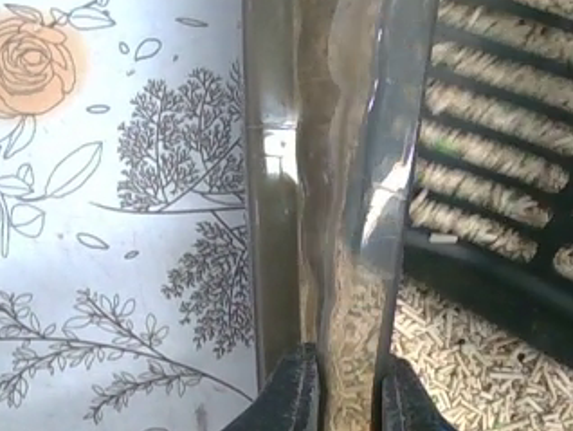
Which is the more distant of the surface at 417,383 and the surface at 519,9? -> Farther: the surface at 519,9
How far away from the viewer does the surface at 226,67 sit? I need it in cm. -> It's about 21.4 cm away.
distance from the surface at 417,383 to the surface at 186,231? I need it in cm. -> About 10.9 cm, straight-line.
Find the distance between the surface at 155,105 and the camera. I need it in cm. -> The camera is 21.0 cm from the surface at 155,105.
